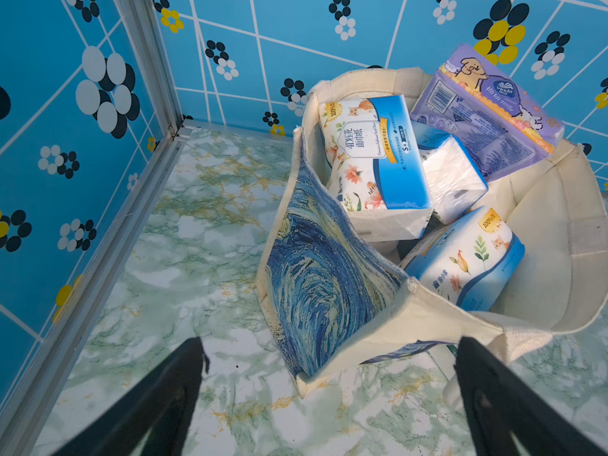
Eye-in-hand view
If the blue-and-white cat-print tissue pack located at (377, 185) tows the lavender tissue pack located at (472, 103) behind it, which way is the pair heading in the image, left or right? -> left
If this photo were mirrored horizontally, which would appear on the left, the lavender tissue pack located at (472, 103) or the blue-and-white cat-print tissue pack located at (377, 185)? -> the lavender tissue pack
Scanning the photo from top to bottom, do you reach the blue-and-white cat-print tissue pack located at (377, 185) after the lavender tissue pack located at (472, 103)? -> yes
